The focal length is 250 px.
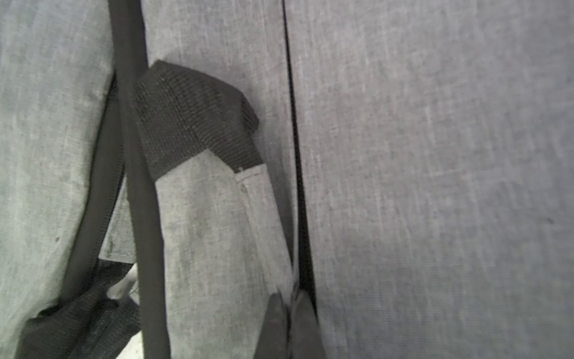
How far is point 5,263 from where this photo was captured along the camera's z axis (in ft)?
0.41

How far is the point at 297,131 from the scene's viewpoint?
97 mm

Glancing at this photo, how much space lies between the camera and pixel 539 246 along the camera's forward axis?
75 mm

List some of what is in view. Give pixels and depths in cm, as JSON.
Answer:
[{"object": "grey laptop bag", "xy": [474, 139], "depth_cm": 7.9}]

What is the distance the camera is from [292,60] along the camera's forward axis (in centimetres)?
9.4

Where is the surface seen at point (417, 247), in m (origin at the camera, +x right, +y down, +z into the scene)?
(0.045, 0.022, 0.087)

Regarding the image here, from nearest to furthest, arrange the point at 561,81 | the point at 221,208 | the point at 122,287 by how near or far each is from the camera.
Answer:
the point at 561,81 → the point at 221,208 → the point at 122,287

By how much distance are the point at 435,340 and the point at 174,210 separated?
10.9 centimetres

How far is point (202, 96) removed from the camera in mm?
93

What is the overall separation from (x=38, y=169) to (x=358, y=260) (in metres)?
0.15

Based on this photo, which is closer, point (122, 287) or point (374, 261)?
point (374, 261)

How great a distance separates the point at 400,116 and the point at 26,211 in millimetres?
172

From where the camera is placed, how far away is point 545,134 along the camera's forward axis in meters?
0.07

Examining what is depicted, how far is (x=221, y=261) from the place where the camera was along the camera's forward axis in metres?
0.11

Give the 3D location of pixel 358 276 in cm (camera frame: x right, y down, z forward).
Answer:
(2.7, 3.4, 9.6)

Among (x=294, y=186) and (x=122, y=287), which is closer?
(x=294, y=186)

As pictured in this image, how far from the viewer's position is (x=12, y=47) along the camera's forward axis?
11.5 cm
